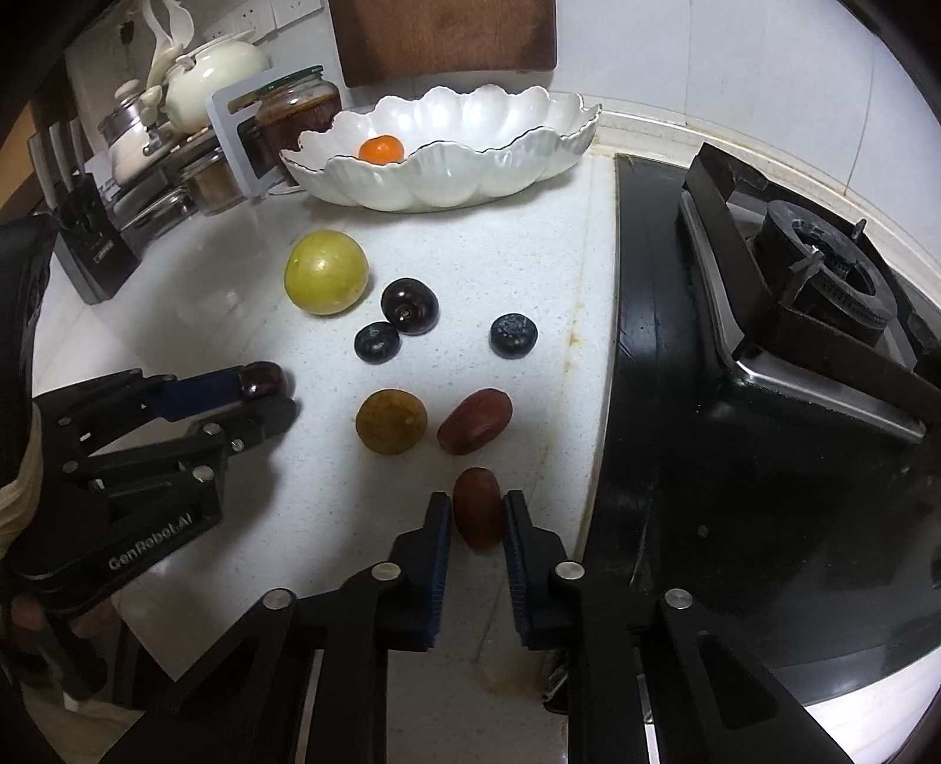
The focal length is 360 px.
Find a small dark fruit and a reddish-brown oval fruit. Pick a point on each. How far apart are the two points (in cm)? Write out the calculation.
Small dark fruit: pixel (410, 306), depth ≈ 16.4 cm
Reddish-brown oval fruit: pixel (485, 412), depth ≈ 13.6 cm
Gap in the image plane ≈ 6.0 cm
Depth gap = 16.4 − 13.6 = 2.8 cm
Straight-line distance = √(gap in the image plane² + depth gap²) = √(6.0² + 2.8²) = 6.6 cm
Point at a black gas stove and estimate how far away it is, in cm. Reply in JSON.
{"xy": [772, 462], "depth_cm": 11.7}
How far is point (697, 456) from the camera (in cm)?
12.5
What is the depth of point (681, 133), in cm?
28.0
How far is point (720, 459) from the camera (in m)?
0.123
